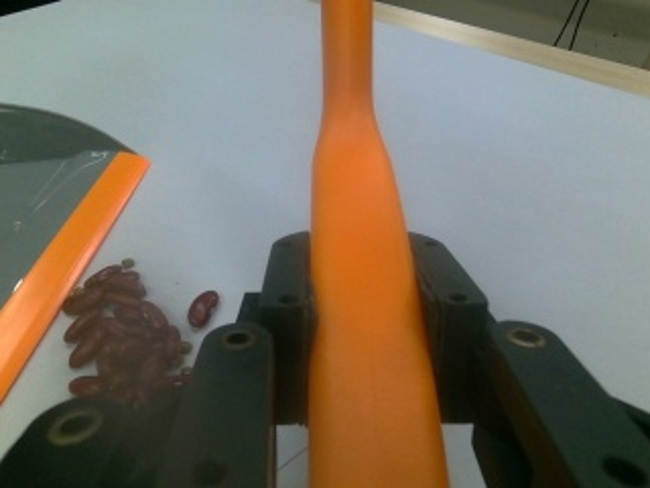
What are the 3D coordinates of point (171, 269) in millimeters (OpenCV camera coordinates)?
(-64, 11, 183)

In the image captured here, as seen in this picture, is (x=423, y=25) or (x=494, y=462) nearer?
(x=494, y=462)

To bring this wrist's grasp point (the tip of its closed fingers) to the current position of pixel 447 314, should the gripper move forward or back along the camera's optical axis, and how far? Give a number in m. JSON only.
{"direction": "back", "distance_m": 0.036}

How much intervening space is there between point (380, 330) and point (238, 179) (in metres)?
0.163

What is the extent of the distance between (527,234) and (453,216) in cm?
3.3

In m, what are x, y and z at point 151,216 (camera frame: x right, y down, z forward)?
(-0.082, -0.013, 0.206)

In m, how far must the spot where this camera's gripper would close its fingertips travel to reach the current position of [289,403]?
0.043

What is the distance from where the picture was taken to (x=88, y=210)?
20.1 centimetres

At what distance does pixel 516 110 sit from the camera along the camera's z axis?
277 millimetres

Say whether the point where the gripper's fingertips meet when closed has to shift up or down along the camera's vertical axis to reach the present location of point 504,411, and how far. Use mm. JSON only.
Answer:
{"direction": "down", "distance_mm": 17}

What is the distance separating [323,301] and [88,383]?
0.106 metres

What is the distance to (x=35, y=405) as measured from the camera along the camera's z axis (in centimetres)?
14.1

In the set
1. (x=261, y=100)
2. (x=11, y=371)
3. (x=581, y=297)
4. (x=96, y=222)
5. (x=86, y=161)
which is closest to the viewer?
(x=11, y=371)

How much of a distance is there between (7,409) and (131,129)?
0.171 m

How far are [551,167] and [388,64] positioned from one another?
0.146m

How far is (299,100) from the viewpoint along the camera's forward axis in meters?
0.285

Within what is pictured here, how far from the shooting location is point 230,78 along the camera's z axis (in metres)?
0.306

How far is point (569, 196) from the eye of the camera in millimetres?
221

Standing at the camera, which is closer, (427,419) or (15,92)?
(427,419)

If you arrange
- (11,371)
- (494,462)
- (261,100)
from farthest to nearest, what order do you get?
(261,100) → (11,371) → (494,462)

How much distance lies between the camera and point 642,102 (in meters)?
0.287

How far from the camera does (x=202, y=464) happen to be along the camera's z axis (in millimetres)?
47

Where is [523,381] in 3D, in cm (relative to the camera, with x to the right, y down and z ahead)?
(2.7, 1.8, 6.0)

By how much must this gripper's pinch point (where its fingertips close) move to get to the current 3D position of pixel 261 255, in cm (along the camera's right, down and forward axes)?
(-3.4, -0.2, 7.7)

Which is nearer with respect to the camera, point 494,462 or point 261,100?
point 494,462

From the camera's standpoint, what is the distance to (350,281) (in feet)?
0.286

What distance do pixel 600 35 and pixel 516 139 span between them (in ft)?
3.970
